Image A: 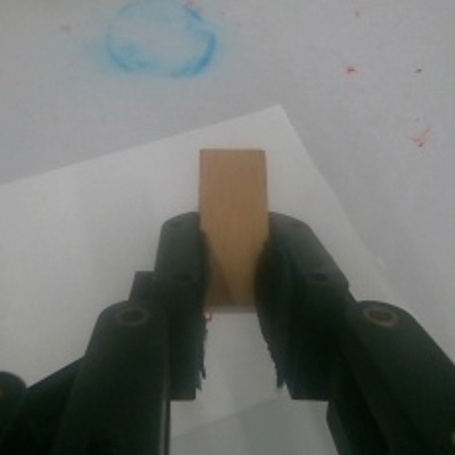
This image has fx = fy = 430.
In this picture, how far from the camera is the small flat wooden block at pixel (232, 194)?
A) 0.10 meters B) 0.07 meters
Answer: A
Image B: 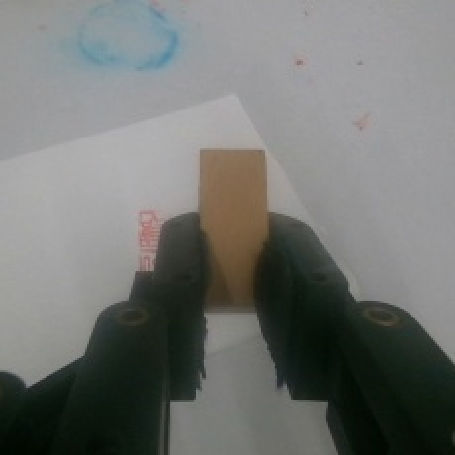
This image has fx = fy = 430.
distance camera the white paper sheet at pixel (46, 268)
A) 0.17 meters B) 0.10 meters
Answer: A
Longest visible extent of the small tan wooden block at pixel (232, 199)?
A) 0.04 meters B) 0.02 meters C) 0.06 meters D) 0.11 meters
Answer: A
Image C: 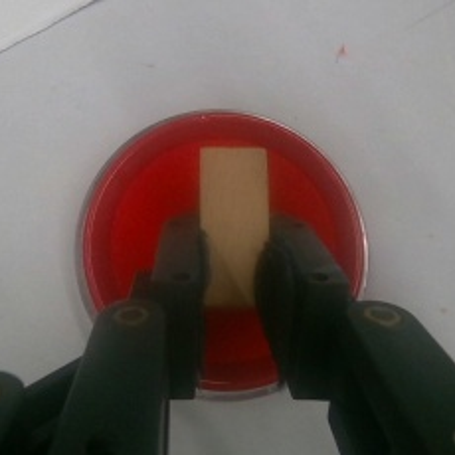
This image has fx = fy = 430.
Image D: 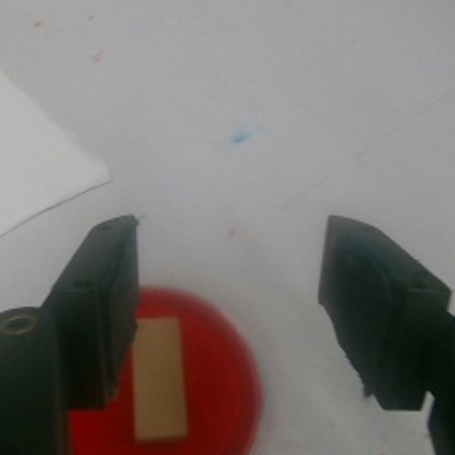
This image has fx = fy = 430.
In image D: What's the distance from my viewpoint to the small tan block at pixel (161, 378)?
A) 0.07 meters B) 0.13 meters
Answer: B
